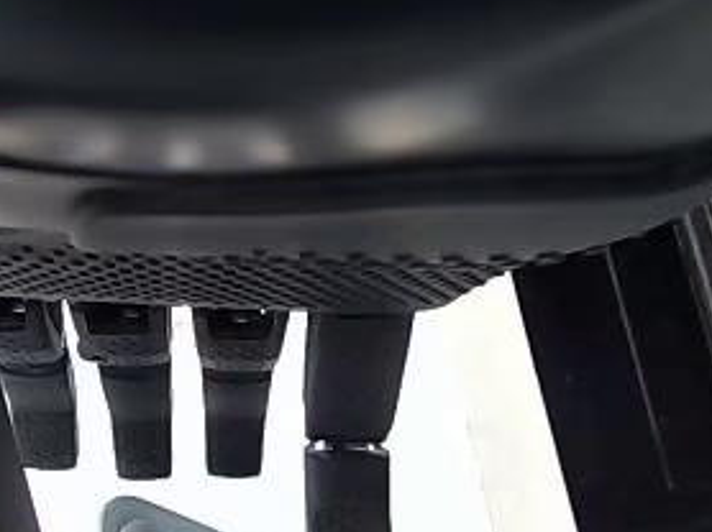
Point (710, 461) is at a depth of 36.8 cm.
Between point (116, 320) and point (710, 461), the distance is 31.8 cm.
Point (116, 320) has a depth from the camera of 13.3 cm.
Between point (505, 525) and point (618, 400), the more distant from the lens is point (618, 400).
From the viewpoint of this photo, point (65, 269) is 8.1 cm away.
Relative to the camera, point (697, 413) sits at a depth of 37.4 cm.
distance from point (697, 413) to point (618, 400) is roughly 3.6 cm
